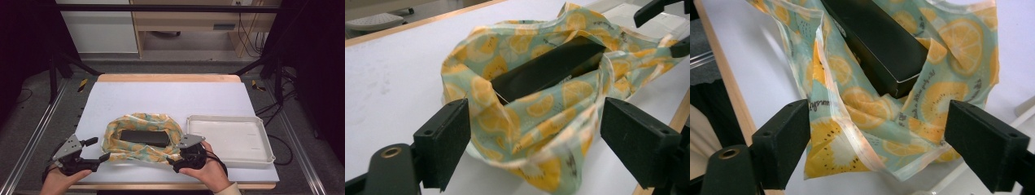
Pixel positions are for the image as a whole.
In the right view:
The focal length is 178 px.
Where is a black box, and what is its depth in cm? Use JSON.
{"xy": [877, 44], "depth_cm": 16.6}
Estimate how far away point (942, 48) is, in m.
0.159
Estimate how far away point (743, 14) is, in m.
0.268
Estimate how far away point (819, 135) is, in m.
0.094
